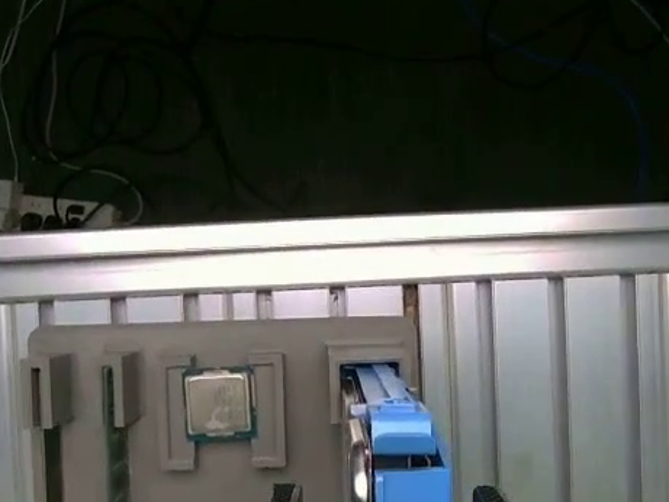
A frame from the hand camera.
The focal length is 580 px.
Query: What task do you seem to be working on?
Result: It looks like handling computer parts held in a grey fixture.
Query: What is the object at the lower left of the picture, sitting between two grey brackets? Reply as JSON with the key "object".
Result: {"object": "square silver processor chip"}
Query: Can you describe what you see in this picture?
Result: A grey fixture holding a processor chip and a part with a bright blue plastic holder sits on a ridged metal surface, with loose cables and a power strip in the dark area behind it.
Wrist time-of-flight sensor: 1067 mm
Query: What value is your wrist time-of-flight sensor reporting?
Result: 1067 mm
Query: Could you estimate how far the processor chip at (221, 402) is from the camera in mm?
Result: Maybe 289 mm.
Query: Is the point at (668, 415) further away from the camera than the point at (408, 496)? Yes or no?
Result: Yes
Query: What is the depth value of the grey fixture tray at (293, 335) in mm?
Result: Estimated at 304 mm.
